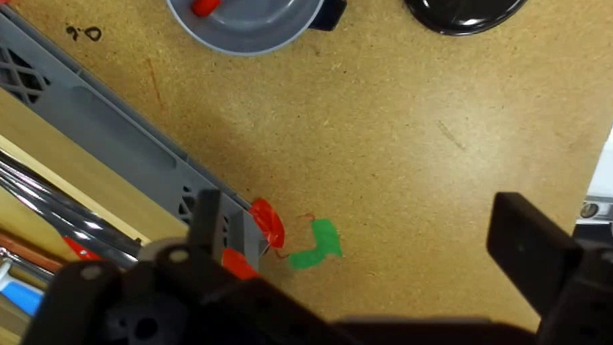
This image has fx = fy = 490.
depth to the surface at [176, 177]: 48.2 cm
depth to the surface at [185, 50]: 43.9 cm
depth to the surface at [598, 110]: 50.8 cm
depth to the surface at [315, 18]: 38.0 cm
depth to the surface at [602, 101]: 50.2 cm
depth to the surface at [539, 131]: 51.7 cm
